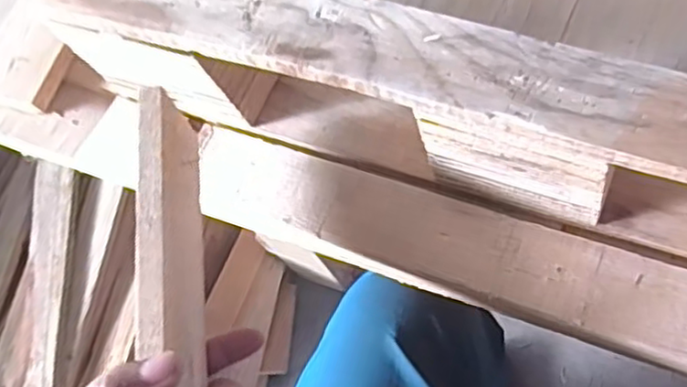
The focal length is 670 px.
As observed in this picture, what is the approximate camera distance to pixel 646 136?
336 millimetres

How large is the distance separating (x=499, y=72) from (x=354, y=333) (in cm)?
28.3

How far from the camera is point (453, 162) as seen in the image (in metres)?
0.44

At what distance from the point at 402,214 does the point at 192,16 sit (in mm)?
180

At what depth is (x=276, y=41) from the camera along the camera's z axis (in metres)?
0.43

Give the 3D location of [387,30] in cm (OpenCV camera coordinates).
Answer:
(2.9, -9.6, 40.8)

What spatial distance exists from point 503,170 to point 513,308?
91mm

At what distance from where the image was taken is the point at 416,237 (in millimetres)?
461

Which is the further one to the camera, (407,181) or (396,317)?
(396,317)

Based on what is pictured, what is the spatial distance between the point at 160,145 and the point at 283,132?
112 millimetres

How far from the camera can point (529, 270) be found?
0.43 m

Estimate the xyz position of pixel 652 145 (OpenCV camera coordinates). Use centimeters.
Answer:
(16.4, -2.6, 33.3)

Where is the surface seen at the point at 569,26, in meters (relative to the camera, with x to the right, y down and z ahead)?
(0.183, -0.135, 0.523)

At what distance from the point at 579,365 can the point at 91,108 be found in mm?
767

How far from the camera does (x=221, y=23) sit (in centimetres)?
44.2

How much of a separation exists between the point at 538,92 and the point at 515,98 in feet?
0.04

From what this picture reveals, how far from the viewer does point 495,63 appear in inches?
14.96

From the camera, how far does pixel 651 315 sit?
0.39m

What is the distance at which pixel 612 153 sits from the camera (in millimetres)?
340
